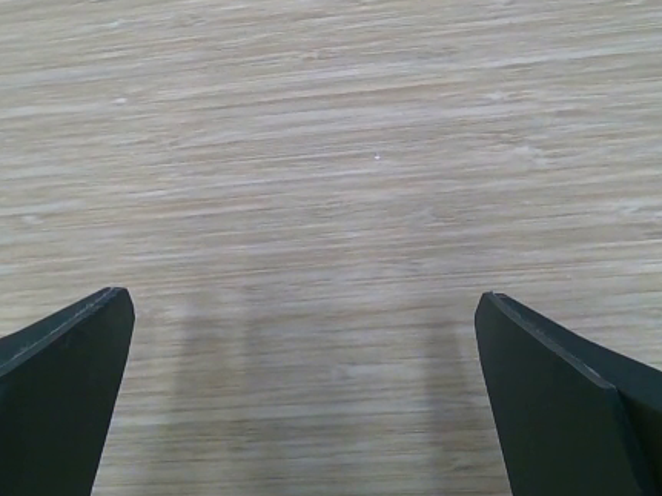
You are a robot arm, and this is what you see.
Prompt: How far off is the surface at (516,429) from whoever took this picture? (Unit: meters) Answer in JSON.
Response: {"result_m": 0.125}

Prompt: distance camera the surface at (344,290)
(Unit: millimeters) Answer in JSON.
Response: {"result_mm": 193}

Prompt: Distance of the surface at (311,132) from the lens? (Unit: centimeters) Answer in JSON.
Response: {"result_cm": 21.8}

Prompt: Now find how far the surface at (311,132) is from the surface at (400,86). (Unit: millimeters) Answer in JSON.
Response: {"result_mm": 38}

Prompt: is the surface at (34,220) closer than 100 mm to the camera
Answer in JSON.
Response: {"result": false}

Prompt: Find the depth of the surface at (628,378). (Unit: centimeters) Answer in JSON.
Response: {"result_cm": 9.4}

